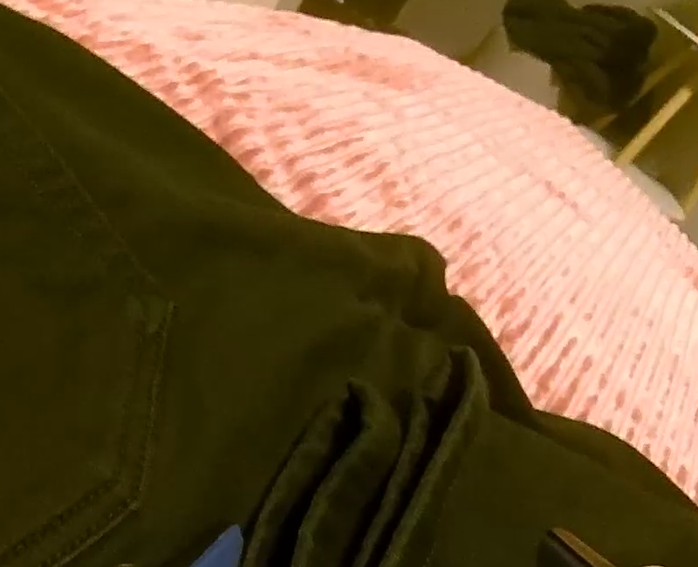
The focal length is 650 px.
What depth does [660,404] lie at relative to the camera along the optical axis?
32.5 cm

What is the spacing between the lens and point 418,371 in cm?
22.7

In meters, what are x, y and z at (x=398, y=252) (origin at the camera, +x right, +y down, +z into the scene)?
(0.019, -0.012, 0.261)

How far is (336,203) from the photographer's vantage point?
316 mm

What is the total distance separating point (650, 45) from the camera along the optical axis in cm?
175.2

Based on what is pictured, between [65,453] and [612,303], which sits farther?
[612,303]

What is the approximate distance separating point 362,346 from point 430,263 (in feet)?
0.204

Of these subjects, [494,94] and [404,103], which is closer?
[404,103]

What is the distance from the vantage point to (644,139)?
1558 millimetres

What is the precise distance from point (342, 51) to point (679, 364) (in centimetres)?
32.8

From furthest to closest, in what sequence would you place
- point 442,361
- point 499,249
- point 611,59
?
1. point 611,59
2. point 499,249
3. point 442,361

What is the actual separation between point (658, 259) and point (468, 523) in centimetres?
39.3

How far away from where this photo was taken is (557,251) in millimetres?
397

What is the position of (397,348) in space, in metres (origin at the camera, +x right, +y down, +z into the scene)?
(0.017, 0.023, 0.232)

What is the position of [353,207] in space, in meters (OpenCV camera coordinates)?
(0.002, -0.037, 0.321)

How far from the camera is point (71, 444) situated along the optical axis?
14.8 cm

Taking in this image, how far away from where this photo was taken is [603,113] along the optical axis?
1746 mm

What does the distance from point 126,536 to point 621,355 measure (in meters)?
0.286

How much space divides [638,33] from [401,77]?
1.592 metres

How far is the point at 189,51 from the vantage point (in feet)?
1.222

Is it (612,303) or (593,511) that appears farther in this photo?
(612,303)

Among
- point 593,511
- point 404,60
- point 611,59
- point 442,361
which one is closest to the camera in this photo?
point 593,511

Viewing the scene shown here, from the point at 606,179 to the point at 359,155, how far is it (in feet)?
0.994
